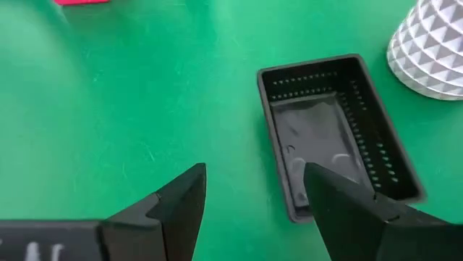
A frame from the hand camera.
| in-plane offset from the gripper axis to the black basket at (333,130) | 4.4 in right / 1.7 in down |
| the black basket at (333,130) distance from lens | 11.1 in |
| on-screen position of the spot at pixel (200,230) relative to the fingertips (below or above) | below |
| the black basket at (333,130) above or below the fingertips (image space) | above |
